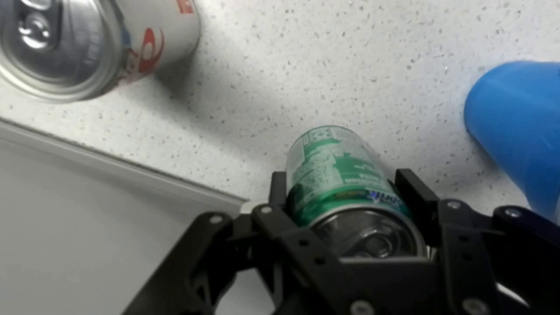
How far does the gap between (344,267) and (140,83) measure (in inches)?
7.83

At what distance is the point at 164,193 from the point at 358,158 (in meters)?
0.166

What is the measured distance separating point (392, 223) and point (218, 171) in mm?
152

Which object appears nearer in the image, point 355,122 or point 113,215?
point 355,122

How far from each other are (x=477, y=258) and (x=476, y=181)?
0.183 metres

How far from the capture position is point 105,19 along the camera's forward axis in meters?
0.110

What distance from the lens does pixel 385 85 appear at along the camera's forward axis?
0.708 ft

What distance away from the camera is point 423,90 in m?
0.216

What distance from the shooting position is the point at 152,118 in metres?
0.233

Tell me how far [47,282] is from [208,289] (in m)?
0.288

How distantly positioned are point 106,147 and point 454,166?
10.33 inches

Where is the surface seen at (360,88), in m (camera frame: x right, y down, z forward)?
(0.053, -0.045, 0.217)

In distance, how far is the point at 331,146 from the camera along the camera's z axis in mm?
175

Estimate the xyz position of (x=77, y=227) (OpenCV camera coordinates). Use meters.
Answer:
(-0.174, 0.062, 0.271)

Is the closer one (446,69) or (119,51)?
(119,51)

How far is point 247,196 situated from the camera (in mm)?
255

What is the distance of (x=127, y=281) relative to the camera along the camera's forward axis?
0.292 metres

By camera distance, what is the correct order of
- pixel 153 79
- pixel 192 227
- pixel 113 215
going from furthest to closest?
pixel 113 215 > pixel 153 79 > pixel 192 227

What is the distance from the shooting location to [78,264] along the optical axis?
0.940 ft

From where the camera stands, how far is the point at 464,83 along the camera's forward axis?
0.698ft

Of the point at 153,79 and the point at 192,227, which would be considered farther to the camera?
the point at 153,79

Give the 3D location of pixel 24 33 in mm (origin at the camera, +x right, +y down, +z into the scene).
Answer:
(-90, -42, 112)

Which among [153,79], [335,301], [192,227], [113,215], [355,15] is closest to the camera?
[335,301]
